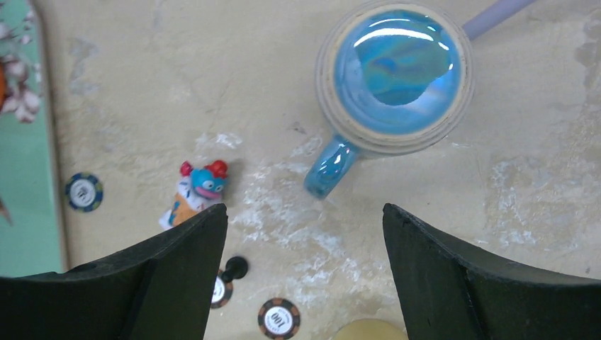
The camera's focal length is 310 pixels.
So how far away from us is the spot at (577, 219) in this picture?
25.6 cm
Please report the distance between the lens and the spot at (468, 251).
8.8 cm
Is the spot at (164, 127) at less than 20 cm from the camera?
no
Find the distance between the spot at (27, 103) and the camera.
30.3 cm
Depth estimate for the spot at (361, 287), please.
27.8 cm
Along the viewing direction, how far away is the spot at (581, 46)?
25.0 cm
